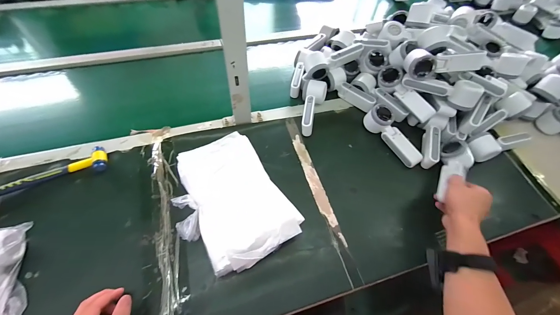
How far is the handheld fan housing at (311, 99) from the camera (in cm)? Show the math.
Edges: (318, 80), (305, 136)
Real span: about 14.6 cm
Apparent span = sqrt((318 - 305)^2 + (136 - 80)^2) = 57 px
Focal length: about 240 px
Depth = focal length * real span / apparent span = 240 * 14.6 / 57 = 61.5 cm
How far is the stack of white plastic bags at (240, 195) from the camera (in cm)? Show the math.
Edges: (204, 145), (265, 257)
Real span: about 24.5 cm
Apparent span = sqrt((265 - 204)^2 + (257 - 145)^2) = 128 px
Depth = focal length * real span / apparent span = 240 * 24.5 / 128 = 45.9 cm
